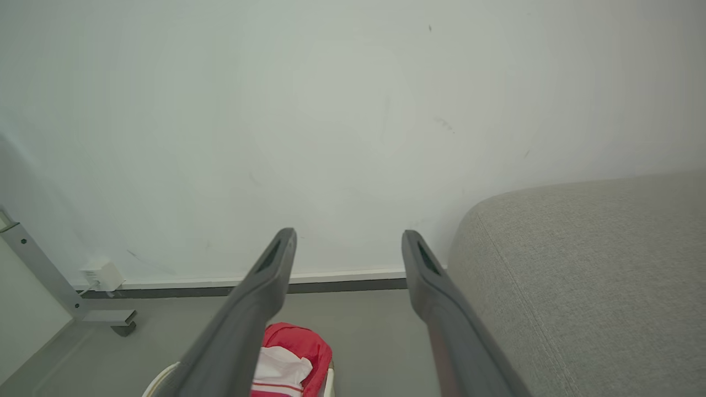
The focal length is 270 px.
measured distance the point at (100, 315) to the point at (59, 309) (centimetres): 9.8
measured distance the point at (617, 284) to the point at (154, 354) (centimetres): 94.3
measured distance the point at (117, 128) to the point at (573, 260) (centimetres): 87.7
